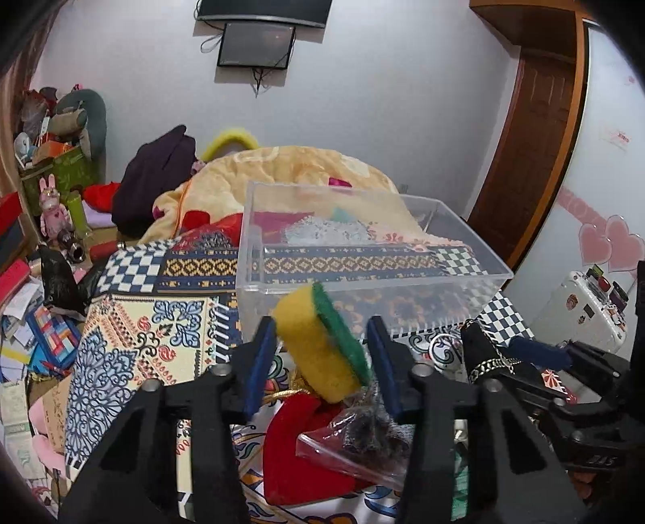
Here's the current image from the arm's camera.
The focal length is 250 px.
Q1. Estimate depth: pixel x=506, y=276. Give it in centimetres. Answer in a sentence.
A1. From where the picture was taken, pixel x=506, y=276 is about 19.9 cm away.

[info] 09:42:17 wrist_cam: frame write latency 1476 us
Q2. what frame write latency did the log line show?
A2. 1476 us

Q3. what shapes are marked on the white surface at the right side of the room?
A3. there are pink hearts on it.

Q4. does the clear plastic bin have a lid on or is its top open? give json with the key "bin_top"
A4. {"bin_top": "open"}

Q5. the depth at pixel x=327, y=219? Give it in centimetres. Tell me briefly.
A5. The camera's distance to pixel x=327, y=219 comes out to 29.9 cm.

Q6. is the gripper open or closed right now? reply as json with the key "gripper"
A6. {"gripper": "open"}

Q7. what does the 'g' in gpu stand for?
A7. graphics

